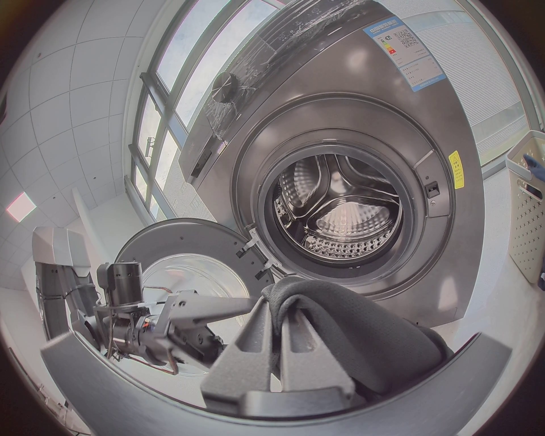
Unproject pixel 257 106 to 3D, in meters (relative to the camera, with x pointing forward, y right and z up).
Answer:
(0.209, -0.025, 0.185)

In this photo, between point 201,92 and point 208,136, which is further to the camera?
point 201,92

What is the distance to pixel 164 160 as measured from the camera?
1.775 metres

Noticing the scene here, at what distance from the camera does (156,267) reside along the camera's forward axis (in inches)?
10.69

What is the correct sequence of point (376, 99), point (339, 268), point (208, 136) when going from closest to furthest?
point (376, 99) → point (208, 136) → point (339, 268)

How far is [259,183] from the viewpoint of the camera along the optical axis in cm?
30.2

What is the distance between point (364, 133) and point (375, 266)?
0.266 m

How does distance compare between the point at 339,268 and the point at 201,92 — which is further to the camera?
the point at 201,92

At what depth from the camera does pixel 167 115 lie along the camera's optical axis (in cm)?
124.7

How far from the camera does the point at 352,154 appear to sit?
188mm

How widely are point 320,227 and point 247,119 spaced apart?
0.504 metres

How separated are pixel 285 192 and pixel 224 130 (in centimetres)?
38.7

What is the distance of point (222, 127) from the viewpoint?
25.6 cm

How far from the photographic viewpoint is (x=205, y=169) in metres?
0.344

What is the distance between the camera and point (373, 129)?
161 millimetres

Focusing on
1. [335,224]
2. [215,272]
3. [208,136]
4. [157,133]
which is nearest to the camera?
[208,136]

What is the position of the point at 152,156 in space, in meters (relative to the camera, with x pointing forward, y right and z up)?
(1.841, -1.938, 0.987)

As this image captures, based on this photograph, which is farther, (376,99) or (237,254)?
(237,254)

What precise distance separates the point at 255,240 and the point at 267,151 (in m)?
0.226

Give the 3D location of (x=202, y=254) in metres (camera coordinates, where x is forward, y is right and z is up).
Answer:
(0.319, -0.163, -0.085)

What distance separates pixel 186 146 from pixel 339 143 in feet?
1.230

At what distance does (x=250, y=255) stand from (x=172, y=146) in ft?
6.378

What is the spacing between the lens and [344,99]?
155 mm
